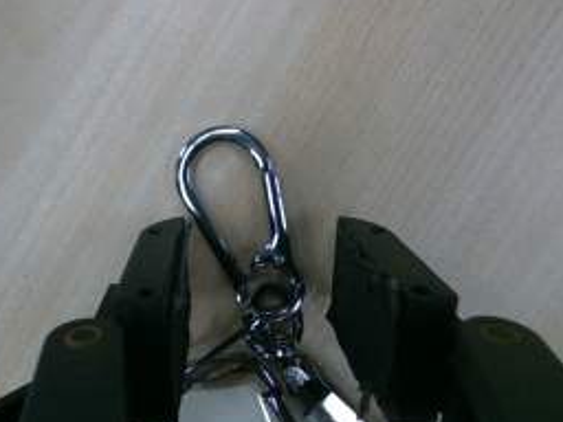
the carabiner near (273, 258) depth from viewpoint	10.0 centimeters
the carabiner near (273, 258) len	4.6 centimeters
